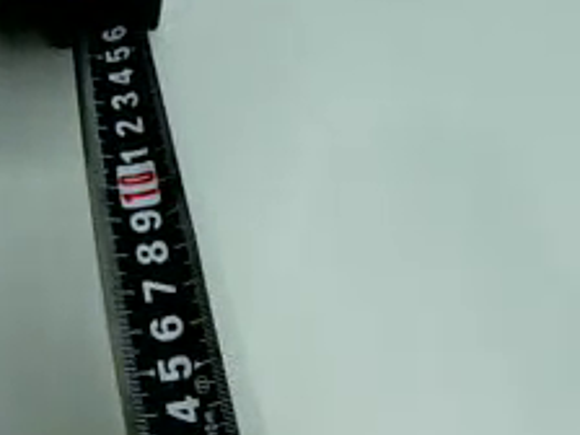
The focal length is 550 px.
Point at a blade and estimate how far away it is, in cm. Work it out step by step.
Location: (161, 270)
Edge pixels: (111, 321), (209, 298)
Size in pixels = √((209 - 111)² + (321 - 298)²) = 101 px
Real size ≈ 2.3 cm
Distance = focal length × real size / size in pixels = 550 × 2.3 / 101 = 12.5 cm
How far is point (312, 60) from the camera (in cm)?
16.6
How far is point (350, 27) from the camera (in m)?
0.172
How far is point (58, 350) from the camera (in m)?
0.138
